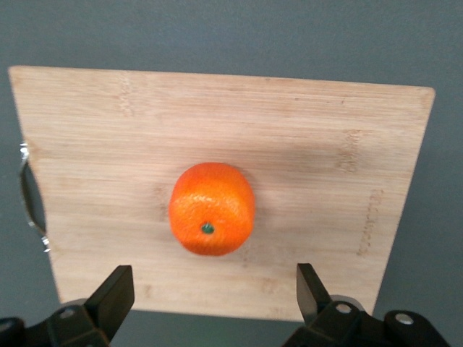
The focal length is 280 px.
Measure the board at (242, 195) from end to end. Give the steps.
True span ≈ 32.6 cm
Opposite edges: (38, 183), (403, 206)
Span in the image = √((403 - 38)² + (206 - 183)²) = 366 px
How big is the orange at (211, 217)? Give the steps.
True span ≈ 7.0 cm
Opposite edges: (211, 163), (211, 255)
Span in the image = 255 - 163 = 92 px
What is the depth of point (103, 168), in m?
0.24
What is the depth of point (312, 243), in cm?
25.9
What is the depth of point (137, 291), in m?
0.29
